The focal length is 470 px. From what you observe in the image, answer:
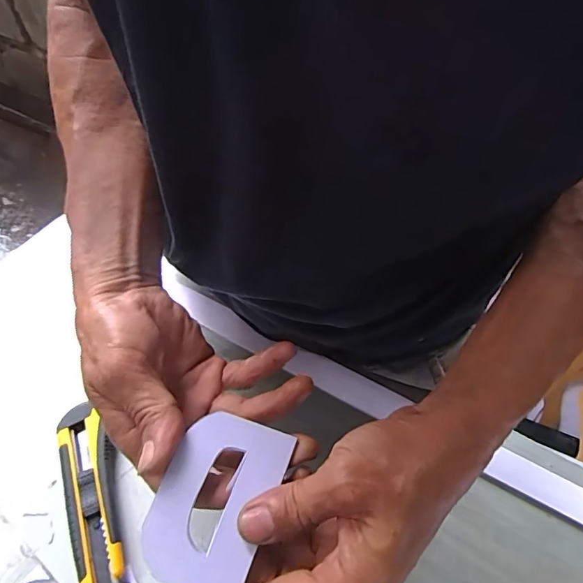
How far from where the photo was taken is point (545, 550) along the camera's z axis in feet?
1.108

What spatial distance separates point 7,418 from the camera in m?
0.397

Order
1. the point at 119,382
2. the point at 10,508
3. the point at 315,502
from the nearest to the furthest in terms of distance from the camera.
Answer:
the point at 315,502 < the point at 119,382 < the point at 10,508

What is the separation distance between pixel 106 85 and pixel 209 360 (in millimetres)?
198

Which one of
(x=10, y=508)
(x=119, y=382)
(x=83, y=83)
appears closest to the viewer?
(x=119, y=382)

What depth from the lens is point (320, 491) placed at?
212mm

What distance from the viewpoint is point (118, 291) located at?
29.2 cm

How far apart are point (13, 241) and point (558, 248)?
63.05 inches

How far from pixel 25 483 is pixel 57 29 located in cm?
32.7

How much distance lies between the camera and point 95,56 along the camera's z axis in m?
0.322

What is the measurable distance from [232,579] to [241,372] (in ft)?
0.367

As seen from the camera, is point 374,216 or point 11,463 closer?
point 374,216

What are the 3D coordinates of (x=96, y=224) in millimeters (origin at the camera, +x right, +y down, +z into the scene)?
(-126, -43, 308)

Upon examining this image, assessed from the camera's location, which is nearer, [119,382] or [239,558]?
[239,558]

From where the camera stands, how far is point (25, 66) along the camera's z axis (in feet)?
5.279

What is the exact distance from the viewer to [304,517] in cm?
22.1

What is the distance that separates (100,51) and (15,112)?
176.5 centimetres

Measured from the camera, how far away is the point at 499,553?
33.6 centimetres

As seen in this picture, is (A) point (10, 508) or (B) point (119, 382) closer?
(B) point (119, 382)

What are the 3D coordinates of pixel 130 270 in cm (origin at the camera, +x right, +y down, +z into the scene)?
(-10.3, -1.3, 30.4)

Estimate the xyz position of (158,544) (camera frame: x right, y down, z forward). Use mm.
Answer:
(-63, 121, 225)

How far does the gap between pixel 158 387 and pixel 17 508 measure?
0.648ft

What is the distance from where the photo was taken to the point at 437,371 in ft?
1.300
